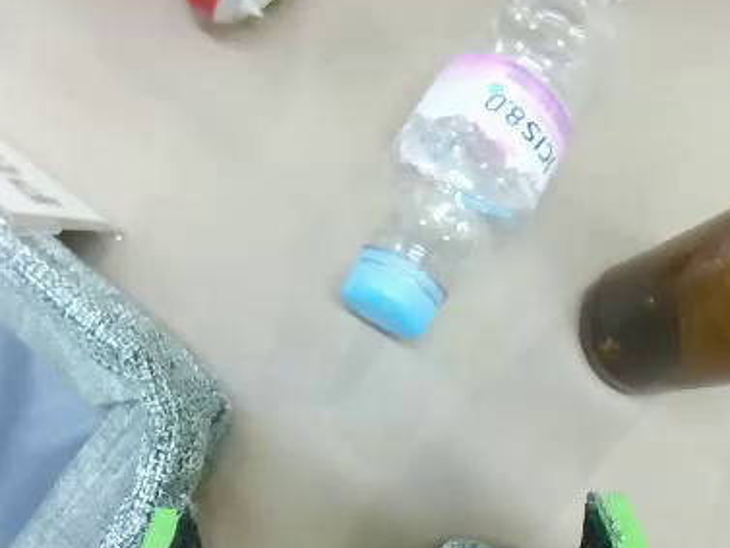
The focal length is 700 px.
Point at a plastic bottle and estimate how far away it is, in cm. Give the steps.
Pixel: (481, 144)
Edge pixels: (419, 103), (549, 177)
Apparent size = √((549 − 419)² + (177 − 103)²) = 150 px
Physical size ≈ 5.0 cm
Distance from the camera = focal length × physical size ÷ apparent size = 700 × 5.0 ÷ 150 = 23.3 cm
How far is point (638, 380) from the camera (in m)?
0.247
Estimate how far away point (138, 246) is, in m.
0.249
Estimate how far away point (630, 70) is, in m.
0.288
